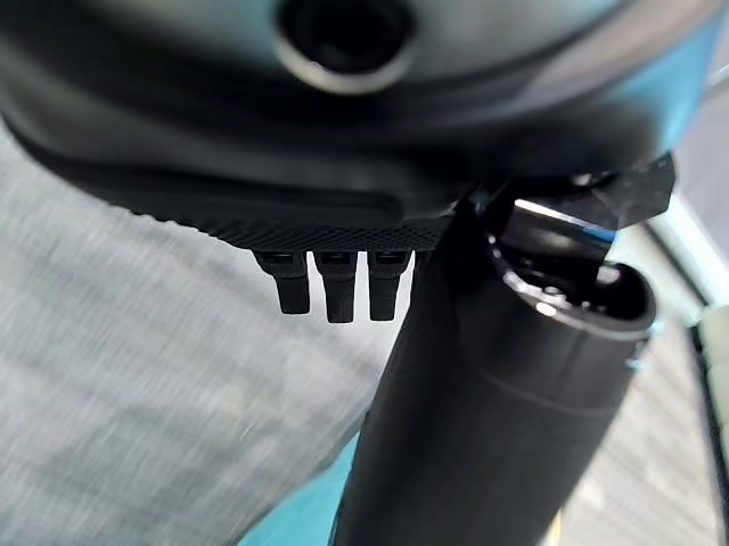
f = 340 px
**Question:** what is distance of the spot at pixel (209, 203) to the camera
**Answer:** 60 mm

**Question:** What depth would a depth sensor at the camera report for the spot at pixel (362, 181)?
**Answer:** 56 mm

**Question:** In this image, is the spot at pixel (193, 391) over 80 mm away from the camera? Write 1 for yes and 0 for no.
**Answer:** 1

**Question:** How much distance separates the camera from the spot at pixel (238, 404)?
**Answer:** 166 mm

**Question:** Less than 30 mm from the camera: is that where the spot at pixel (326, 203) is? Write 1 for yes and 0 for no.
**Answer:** 0

